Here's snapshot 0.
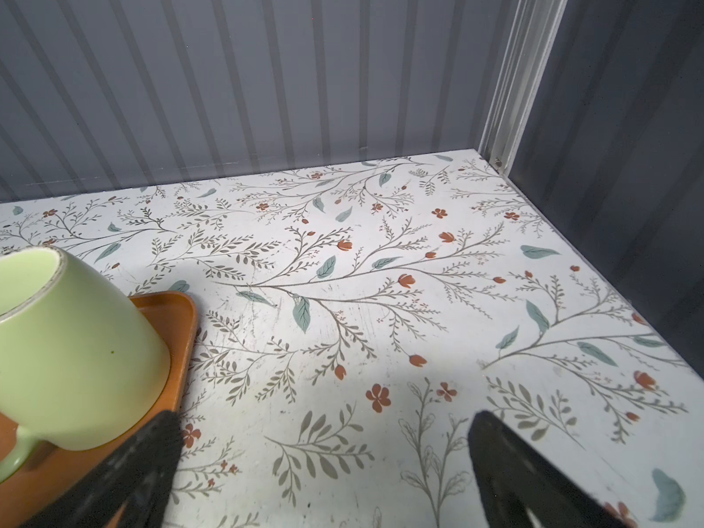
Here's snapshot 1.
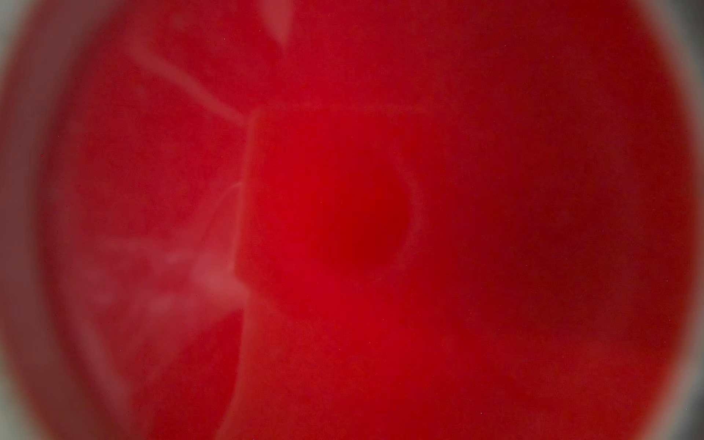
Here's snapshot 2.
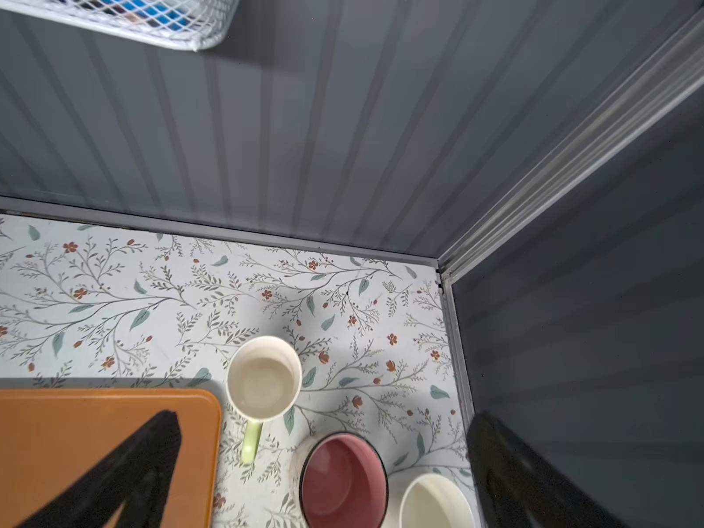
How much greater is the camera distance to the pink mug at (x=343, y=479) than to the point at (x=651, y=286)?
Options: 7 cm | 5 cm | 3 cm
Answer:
7 cm
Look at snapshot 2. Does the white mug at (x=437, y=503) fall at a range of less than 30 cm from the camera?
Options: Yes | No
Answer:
No
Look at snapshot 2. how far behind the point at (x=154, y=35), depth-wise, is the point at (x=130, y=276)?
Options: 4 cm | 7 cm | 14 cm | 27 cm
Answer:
27 cm
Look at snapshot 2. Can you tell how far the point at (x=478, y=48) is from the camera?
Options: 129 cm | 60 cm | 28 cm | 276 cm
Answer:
28 cm
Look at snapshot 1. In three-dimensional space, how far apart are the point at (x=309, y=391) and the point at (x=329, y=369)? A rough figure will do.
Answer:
1 cm
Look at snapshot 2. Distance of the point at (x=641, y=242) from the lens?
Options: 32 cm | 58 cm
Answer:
32 cm
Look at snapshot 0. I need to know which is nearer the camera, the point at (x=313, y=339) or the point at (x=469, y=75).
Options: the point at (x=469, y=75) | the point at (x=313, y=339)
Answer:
the point at (x=313, y=339)
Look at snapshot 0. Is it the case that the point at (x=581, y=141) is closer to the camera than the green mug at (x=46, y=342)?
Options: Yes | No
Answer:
No
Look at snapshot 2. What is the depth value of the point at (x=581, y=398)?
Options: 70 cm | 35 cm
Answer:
35 cm
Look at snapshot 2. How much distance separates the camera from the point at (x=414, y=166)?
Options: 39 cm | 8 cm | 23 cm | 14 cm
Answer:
39 cm
